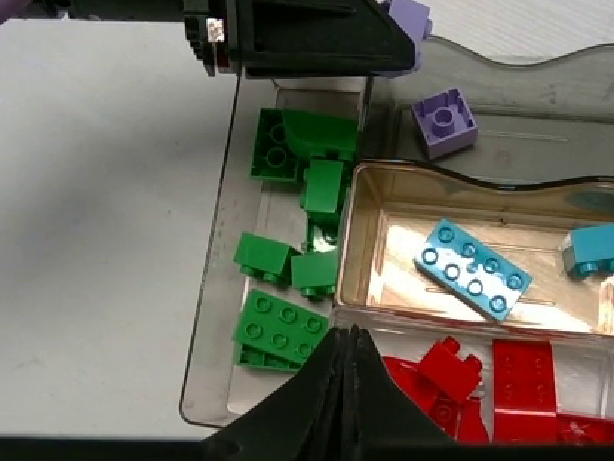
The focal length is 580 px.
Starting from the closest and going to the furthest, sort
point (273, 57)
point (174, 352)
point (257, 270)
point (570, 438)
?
point (273, 57) < point (570, 438) < point (257, 270) < point (174, 352)

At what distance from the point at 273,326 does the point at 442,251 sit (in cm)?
10.8

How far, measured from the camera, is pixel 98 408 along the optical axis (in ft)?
1.275

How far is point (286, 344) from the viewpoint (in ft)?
1.101

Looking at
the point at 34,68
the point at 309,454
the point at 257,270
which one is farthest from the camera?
the point at 34,68

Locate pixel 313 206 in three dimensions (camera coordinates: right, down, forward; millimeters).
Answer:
(4, -13, 338)

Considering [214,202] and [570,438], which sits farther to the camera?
[214,202]

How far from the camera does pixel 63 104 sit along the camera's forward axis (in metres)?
0.457

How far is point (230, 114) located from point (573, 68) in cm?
22.5

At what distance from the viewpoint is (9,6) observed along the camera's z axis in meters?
0.228

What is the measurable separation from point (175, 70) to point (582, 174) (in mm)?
290

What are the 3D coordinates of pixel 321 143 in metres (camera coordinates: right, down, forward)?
(0.009, -0.050, 0.340)

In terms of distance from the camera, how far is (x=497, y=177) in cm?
35.8

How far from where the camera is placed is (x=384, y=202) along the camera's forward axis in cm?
36.6

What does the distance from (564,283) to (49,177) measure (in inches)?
14.26

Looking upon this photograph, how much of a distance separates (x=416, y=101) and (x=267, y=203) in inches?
4.67

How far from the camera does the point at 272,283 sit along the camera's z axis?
14.85 inches

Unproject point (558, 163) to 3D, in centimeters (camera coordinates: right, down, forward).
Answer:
(15.6, -4.2, 35.0)

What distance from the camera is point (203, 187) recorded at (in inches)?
16.15

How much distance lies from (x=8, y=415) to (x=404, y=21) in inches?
14.02

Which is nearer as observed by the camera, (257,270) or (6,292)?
(257,270)

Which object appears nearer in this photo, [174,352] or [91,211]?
[174,352]

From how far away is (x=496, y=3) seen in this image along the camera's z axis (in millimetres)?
390
